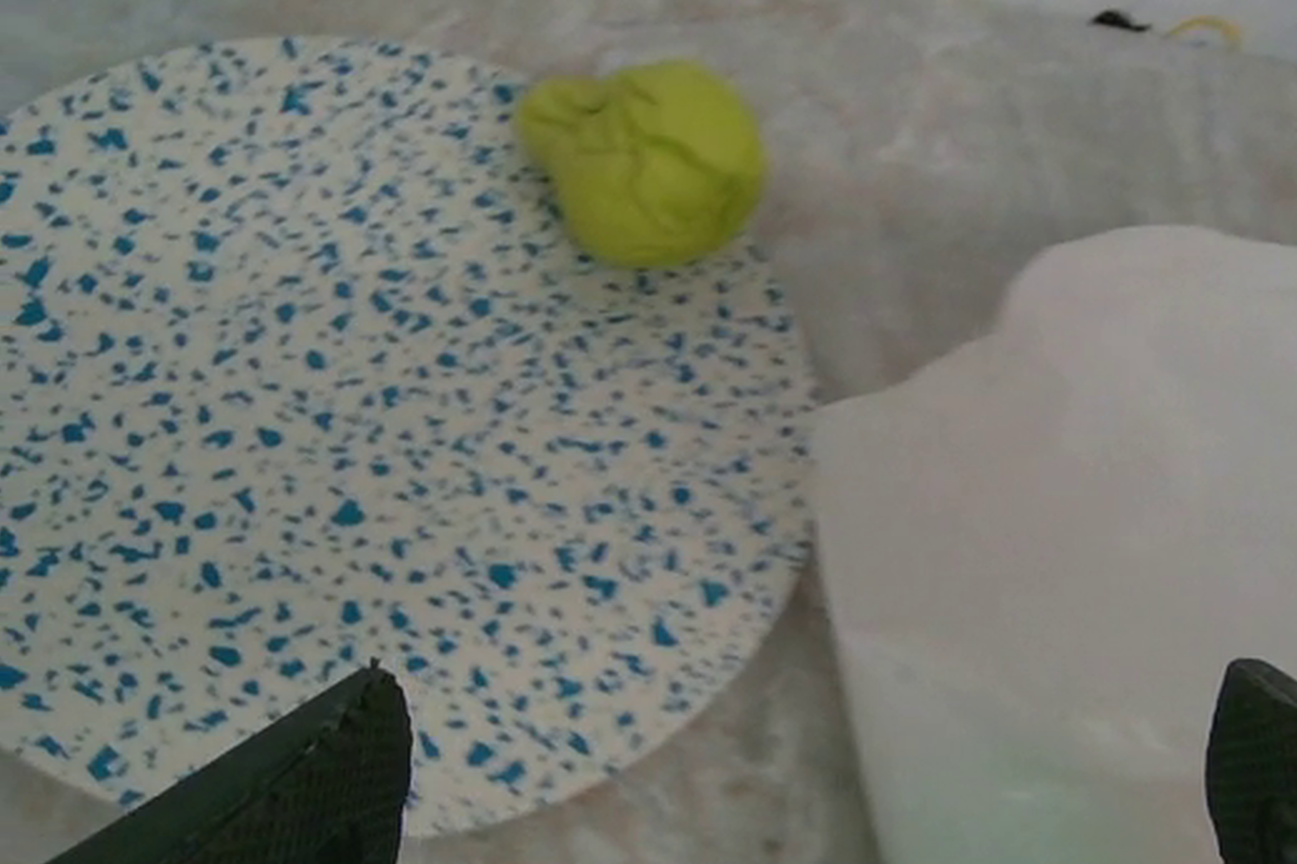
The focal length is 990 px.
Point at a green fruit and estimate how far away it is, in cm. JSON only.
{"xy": [644, 156], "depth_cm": 29.2}
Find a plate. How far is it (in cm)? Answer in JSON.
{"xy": [326, 454], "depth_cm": 26.4}
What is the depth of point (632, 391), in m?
0.313
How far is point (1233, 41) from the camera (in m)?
0.681
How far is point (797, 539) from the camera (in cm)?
30.3
